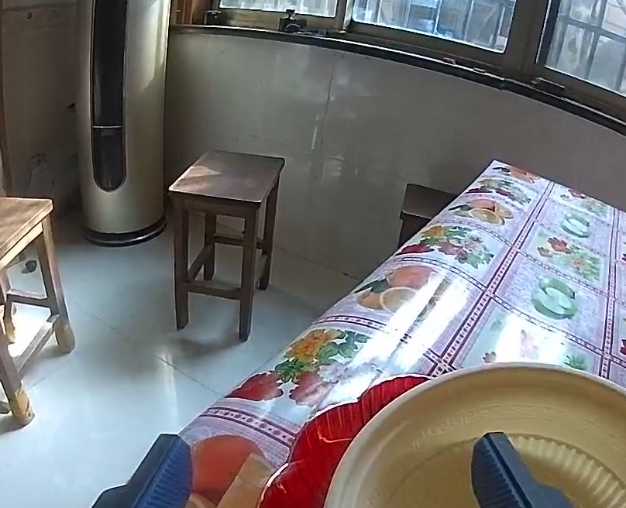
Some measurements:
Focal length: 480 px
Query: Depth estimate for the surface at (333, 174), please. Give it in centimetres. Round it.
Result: 174 centimetres
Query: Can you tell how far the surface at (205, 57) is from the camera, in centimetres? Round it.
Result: 181 centimetres
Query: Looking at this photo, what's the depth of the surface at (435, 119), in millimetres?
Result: 1462 millimetres
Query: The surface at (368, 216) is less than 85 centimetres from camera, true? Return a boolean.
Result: false
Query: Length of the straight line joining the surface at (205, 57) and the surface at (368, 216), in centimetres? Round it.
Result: 93 centimetres
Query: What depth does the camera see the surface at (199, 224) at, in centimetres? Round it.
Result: 172 centimetres
